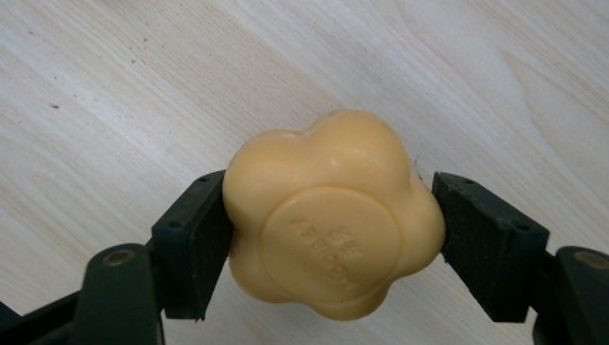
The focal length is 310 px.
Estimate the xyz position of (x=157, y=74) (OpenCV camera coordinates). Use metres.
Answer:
(-0.072, -0.049, 0.153)

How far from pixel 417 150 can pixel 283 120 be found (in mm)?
68

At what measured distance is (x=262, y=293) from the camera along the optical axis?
0.09 metres

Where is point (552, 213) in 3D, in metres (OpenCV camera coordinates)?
(0.126, 0.020, 0.156)

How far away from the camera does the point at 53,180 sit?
157 millimetres

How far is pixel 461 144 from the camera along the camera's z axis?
0.15 m

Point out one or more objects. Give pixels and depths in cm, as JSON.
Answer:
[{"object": "soap", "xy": [332, 216], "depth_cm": 7.3}]

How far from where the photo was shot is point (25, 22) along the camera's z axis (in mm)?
151

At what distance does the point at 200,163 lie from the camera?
15.6 cm

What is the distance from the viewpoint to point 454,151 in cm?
15.5

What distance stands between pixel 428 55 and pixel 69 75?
177mm

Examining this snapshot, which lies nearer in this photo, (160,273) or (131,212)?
(160,273)

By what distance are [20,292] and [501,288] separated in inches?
8.49

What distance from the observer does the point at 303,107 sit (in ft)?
0.50

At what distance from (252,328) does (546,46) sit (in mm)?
203

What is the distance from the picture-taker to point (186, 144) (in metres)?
0.16

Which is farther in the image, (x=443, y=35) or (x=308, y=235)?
(x=443, y=35)
